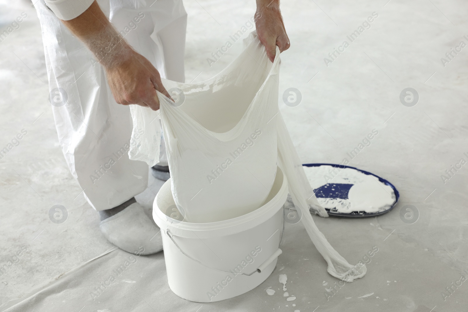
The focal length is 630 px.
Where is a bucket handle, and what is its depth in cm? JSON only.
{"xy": [257, 269], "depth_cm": 138.3}
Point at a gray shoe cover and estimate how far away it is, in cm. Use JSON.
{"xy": [132, 231], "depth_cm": 156.8}
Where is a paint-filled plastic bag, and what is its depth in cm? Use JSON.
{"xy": [230, 146], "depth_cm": 126.3}
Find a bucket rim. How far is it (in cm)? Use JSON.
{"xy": [224, 223], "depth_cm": 128.4}
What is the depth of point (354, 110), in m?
2.19
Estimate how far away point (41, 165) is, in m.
1.97
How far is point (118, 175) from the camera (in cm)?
160.9
